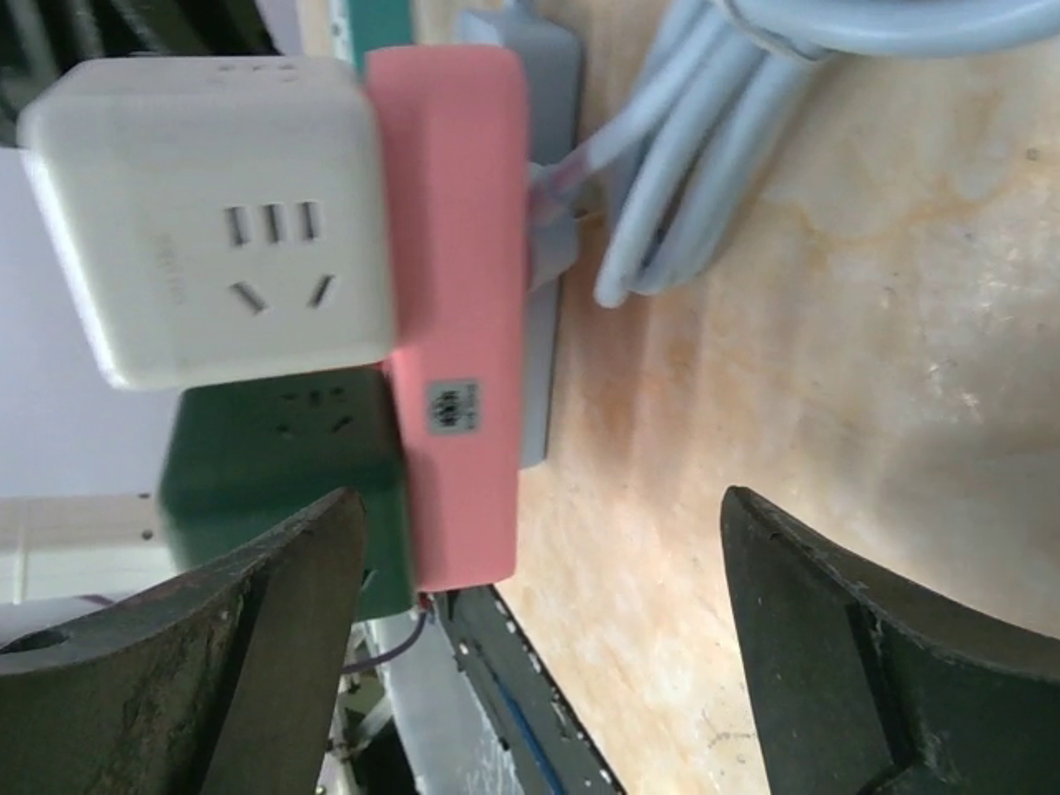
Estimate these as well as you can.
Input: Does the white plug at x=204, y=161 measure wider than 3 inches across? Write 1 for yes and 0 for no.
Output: 0
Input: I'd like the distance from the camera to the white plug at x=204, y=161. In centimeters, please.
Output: 12.0 centimeters
